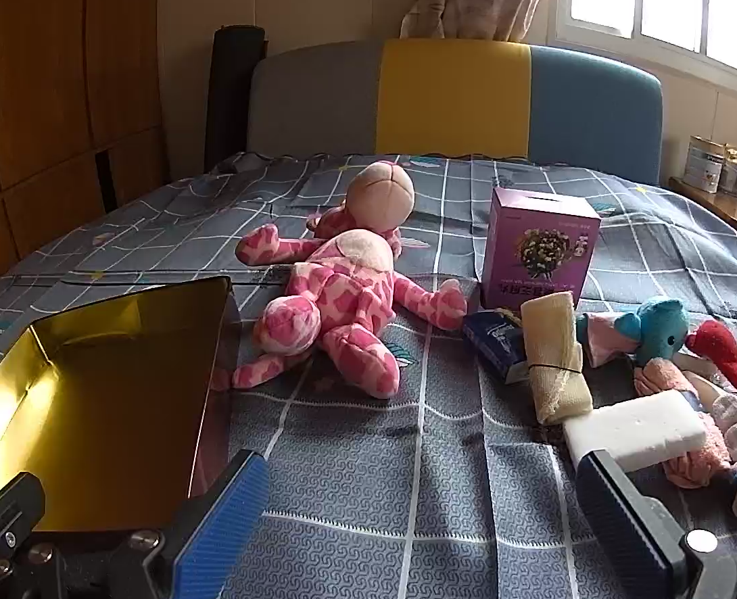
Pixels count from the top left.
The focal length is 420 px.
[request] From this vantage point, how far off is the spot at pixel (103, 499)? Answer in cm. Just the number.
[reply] 23.3
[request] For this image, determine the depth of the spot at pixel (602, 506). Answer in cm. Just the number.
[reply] 8.0
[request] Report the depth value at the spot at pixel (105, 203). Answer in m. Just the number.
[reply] 1.133
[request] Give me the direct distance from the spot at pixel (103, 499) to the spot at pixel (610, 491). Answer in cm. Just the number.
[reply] 31.4
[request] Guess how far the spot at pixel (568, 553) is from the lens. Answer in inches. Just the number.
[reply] 7.4
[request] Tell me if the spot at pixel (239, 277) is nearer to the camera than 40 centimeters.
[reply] No
